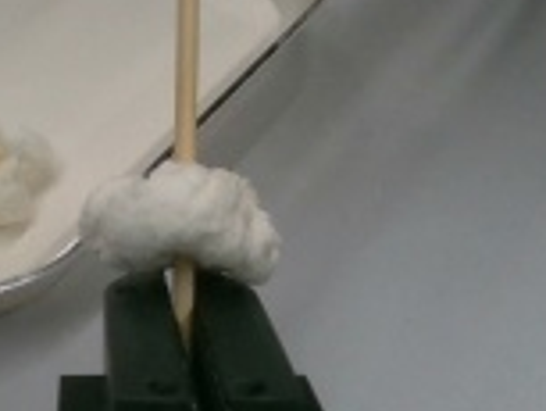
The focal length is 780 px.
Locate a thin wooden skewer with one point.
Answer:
[187,23]

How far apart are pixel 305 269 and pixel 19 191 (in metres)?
0.063

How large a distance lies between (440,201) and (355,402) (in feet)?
0.192

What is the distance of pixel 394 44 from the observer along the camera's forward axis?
0.226 m

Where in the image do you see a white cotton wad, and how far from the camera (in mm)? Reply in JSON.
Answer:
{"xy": [180, 219], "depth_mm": 78}

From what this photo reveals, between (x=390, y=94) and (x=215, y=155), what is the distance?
52 mm

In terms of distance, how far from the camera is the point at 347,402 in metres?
0.151

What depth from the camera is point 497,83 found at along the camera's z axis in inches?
8.77

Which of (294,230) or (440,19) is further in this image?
(440,19)

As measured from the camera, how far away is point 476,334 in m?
0.168

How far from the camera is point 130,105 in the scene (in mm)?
188

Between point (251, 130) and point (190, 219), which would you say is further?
point (251, 130)

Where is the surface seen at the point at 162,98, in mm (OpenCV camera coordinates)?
(-27, -26, 192)

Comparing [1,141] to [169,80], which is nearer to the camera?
[1,141]

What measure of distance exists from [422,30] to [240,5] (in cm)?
5.1

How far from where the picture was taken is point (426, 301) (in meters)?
0.171

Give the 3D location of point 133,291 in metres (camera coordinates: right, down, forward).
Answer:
(-0.015, 0.009, 0.084)

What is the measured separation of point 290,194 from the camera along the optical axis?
18.3 cm

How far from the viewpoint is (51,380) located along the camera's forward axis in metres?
0.140
